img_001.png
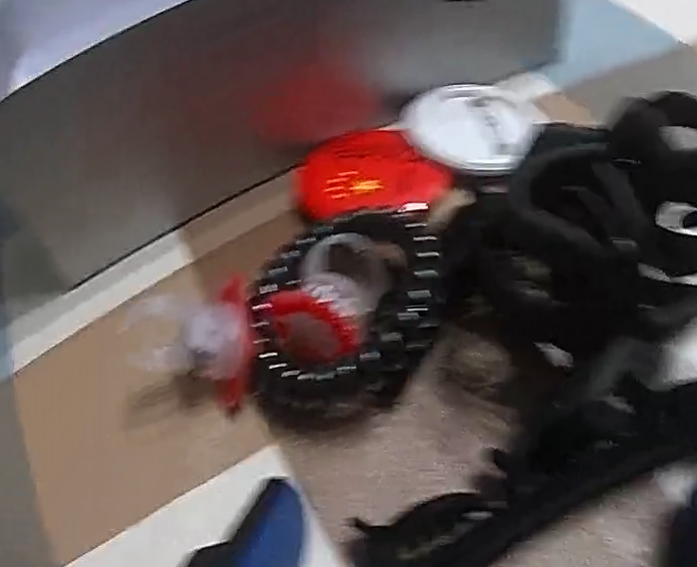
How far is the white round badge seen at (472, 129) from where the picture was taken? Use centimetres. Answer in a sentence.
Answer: The camera is 17.4 centimeters from the white round badge seen at (472, 129).
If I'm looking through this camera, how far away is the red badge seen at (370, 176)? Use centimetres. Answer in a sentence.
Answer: The red badge seen at (370, 176) sits about 16.7 centimeters away.
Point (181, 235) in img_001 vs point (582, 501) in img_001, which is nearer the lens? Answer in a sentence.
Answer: Point (582, 501) in img_001 sits closer.
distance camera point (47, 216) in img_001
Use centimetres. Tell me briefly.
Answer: About 15.4 centimeters from the camera.
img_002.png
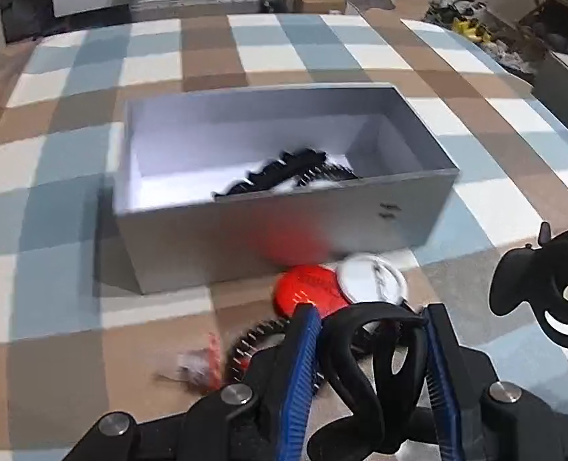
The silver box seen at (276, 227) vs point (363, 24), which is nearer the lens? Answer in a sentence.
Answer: Pretty sure it's the silver box seen at (276, 227).
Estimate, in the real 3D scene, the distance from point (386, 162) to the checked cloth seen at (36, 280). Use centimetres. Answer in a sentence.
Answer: That's roughly 24.9 centimeters.
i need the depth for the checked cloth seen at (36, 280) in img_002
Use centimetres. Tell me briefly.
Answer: Close to 21.9 centimeters.
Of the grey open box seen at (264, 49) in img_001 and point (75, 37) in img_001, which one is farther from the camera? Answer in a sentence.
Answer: Point (75, 37) in img_001 is further.
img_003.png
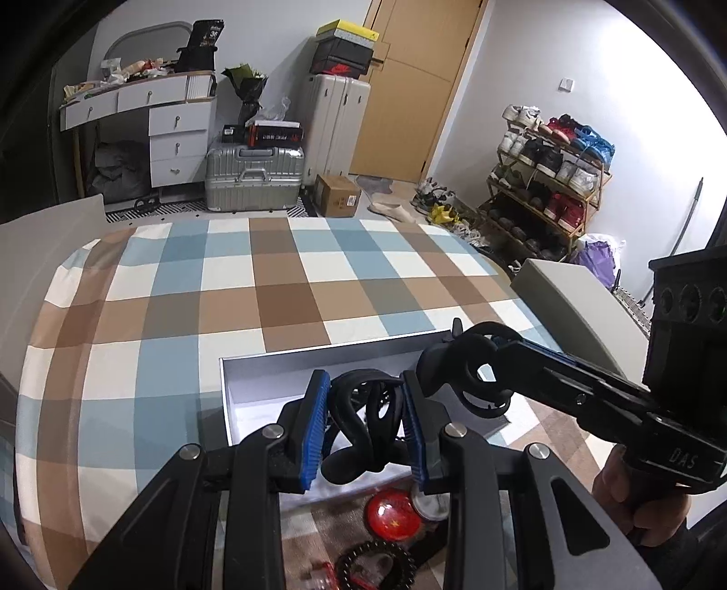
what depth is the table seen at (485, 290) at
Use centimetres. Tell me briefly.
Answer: About 41.9 centimeters.
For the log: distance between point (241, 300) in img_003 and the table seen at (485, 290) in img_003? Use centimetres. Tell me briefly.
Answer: About 35.4 centimeters.
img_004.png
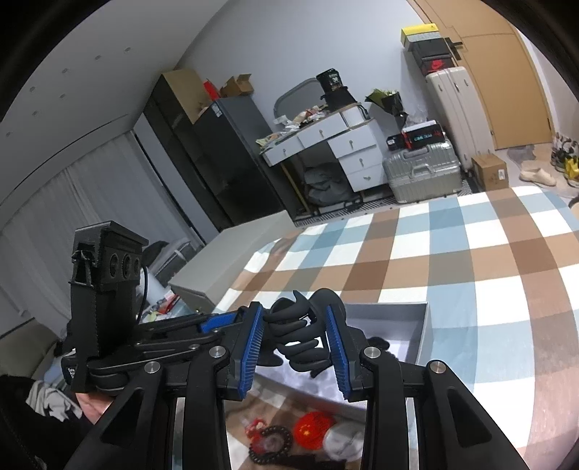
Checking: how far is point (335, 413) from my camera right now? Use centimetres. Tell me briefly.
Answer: 16.4 centimeters or so.
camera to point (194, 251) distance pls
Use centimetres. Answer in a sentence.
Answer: Point (194, 251) sits about 175.0 centimeters away.
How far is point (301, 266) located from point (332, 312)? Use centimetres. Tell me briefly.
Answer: Around 33.5 centimeters, point to point.
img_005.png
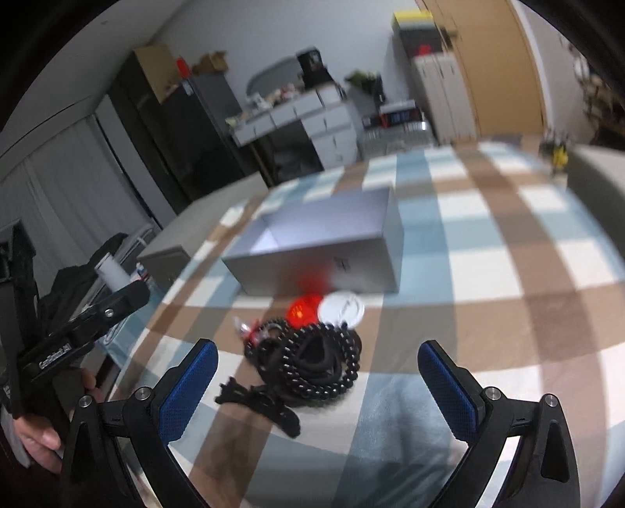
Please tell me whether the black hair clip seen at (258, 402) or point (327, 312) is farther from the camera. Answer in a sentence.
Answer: The more distant is point (327, 312).
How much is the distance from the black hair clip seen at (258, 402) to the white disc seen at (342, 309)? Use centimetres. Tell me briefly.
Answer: 10.9 centimeters or so.
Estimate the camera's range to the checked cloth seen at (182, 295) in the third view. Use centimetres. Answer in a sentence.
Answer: That's 25.7 centimeters.
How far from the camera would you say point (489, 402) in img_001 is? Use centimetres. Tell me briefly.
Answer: About 12.8 centimeters.
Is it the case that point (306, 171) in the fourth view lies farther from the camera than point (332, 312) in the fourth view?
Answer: Yes.
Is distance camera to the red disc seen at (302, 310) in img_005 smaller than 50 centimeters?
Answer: Yes.
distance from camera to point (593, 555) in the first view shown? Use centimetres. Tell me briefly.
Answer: About 10.3 centimeters from the camera.
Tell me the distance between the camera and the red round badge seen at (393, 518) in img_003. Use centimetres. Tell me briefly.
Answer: About 15.6 centimeters from the camera.
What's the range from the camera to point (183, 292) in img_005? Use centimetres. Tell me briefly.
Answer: 38.9 centimeters.
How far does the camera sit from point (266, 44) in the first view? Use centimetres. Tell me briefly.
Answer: 15.3 centimeters or so.
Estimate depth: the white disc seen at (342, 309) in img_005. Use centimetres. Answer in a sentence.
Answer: It's about 21.4 centimeters away.
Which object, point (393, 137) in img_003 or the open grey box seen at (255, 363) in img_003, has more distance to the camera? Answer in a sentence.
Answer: I'd go with point (393, 137) in img_003.
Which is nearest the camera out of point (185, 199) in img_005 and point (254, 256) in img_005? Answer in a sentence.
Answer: It's point (254, 256) in img_005.
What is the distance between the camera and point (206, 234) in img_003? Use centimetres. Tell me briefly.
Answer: 34.3 centimeters or so.
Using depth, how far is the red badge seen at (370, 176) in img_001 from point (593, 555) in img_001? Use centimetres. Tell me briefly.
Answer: Estimated: 11.1 centimeters.
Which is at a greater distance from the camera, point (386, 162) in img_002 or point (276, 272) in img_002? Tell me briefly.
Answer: Point (386, 162) in img_002.
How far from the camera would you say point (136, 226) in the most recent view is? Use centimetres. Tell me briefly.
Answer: Around 250.3 centimeters.
